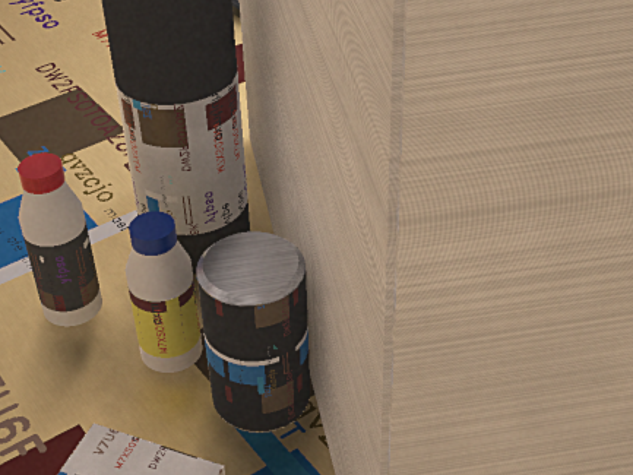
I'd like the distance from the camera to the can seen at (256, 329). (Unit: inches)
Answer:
24
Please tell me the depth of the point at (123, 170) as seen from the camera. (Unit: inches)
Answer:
35
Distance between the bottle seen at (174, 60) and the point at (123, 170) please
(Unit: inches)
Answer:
10
